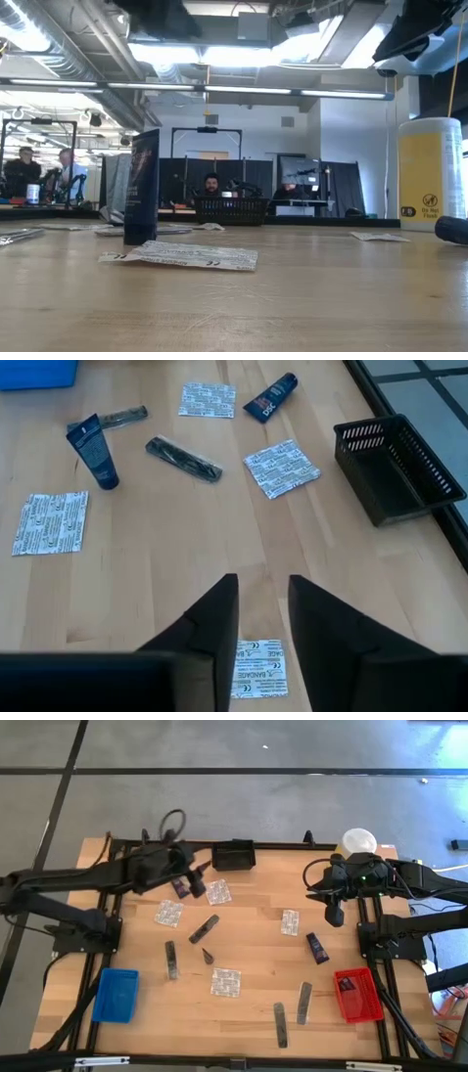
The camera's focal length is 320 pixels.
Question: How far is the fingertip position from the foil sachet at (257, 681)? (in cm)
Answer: 25.2

